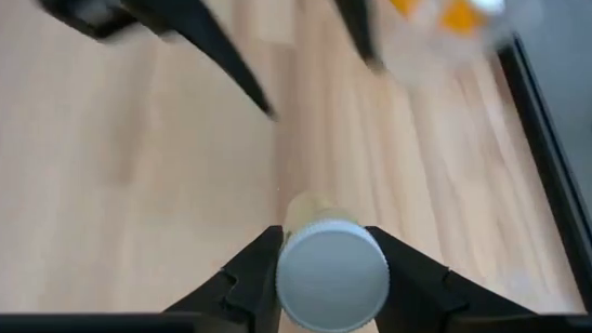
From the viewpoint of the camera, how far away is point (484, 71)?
0.41 metres

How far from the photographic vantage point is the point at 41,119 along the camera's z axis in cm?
27.2

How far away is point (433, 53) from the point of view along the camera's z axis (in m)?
0.33

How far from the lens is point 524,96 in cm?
38.6

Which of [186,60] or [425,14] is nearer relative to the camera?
[186,60]

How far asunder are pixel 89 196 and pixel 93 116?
6.9 centimetres

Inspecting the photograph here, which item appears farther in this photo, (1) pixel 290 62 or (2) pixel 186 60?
(1) pixel 290 62

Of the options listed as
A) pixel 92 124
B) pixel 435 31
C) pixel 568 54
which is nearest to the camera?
pixel 92 124

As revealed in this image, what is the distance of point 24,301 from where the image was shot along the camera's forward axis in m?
0.22

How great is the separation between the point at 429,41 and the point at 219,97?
0.639 feet

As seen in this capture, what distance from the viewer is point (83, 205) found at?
25.0 centimetres

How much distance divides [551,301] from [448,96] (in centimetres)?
21.5

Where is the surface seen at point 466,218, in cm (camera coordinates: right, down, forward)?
(15.5, 4.8, 31.6)

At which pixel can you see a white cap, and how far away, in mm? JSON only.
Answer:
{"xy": [331, 277], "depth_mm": 81}

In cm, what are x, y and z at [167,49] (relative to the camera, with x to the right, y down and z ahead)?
(-11.8, -10.8, 32.6)

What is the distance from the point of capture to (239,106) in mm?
316

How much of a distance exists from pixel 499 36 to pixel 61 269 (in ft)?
1.40

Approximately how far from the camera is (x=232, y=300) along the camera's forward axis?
61mm
